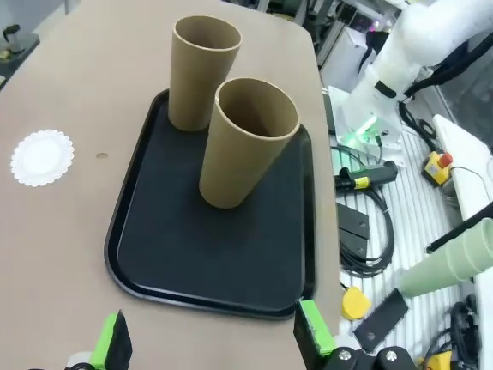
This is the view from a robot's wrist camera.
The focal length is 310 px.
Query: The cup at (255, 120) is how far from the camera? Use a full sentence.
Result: The camera sees the cup at (255, 120) at a depth of 34.5 cm.
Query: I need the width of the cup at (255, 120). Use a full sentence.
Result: For the cup at (255, 120), the width is 7.4 cm.
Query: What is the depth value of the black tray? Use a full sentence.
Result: The depth of the black tray is 36.6 cm.
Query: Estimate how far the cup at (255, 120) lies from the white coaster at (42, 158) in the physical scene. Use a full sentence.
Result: The distance separating the white coaster at (42, 158) and the cup at (255, 120) is roughly 29.4 cm.
